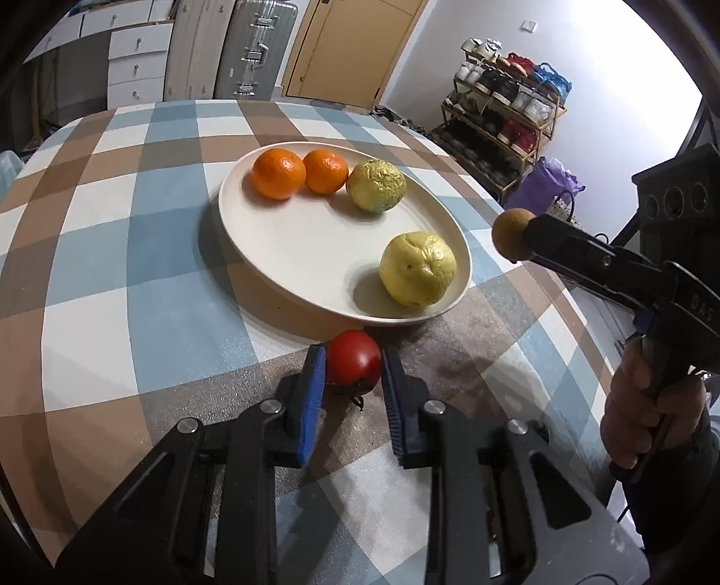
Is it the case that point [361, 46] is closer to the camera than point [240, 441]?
No
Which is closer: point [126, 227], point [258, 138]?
Point [126, 227]
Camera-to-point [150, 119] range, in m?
0.270 m
